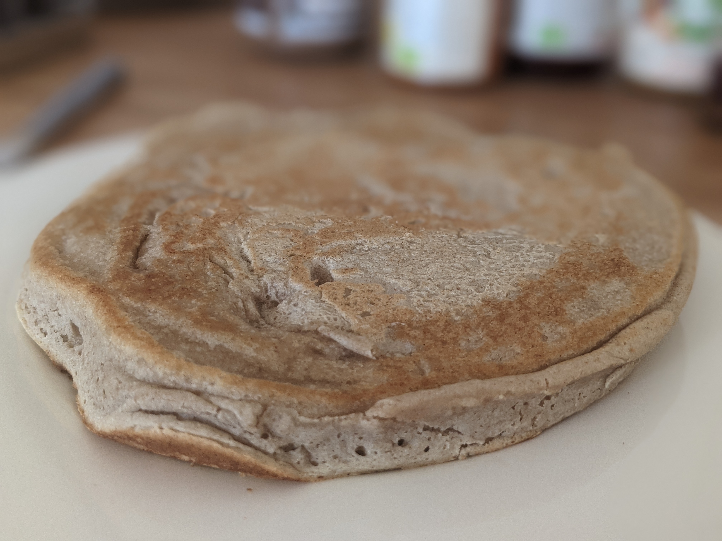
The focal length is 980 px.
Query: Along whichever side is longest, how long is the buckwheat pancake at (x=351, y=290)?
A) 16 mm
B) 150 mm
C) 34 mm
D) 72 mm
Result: B
